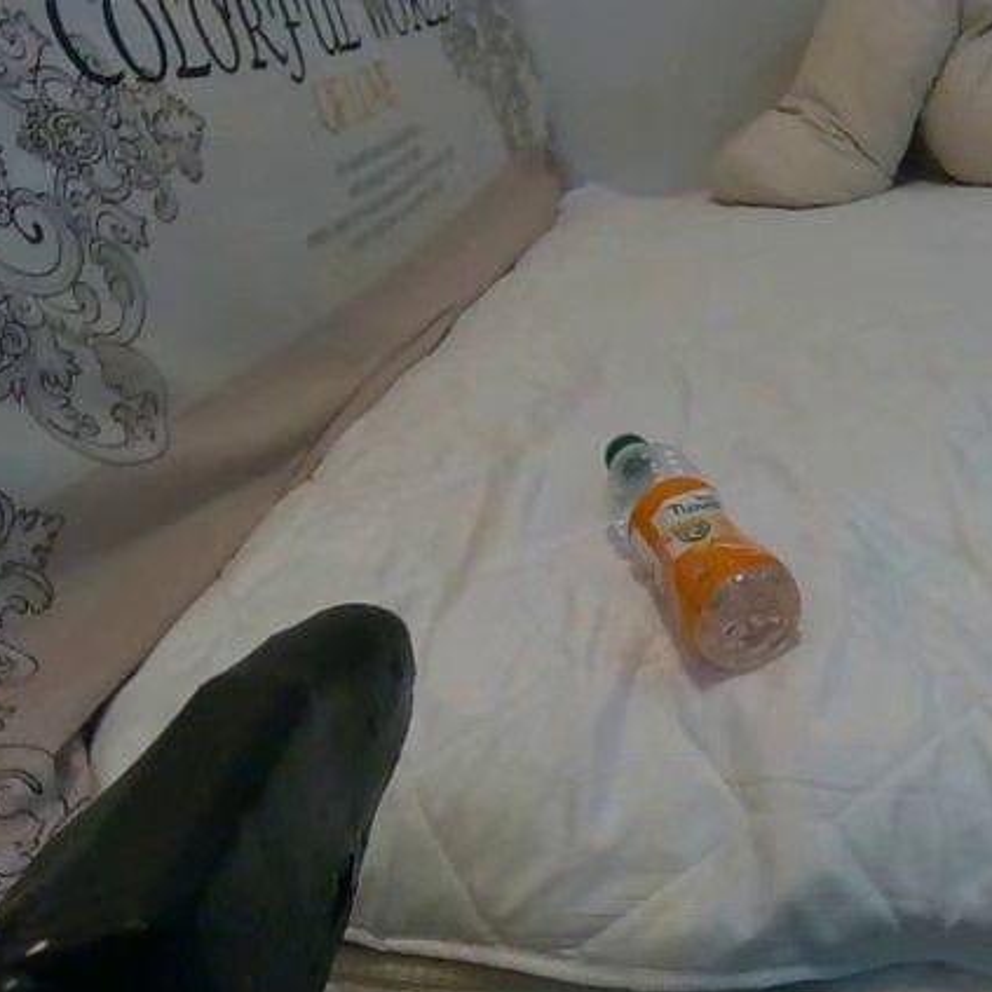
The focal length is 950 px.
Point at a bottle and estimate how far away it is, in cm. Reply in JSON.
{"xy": [728, 592], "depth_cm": 44.1}
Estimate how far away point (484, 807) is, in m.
0.422
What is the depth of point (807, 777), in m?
0.413
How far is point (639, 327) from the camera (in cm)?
90.0
